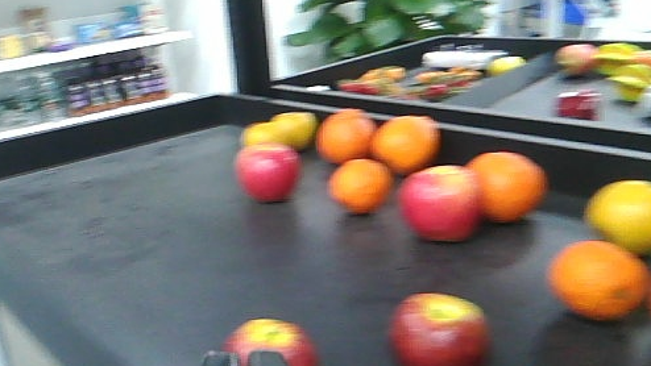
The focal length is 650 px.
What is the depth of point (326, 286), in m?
0.73
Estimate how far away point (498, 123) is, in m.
1.08
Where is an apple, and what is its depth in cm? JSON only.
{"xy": [285, 339], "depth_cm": 49.8}
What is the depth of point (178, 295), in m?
0.74
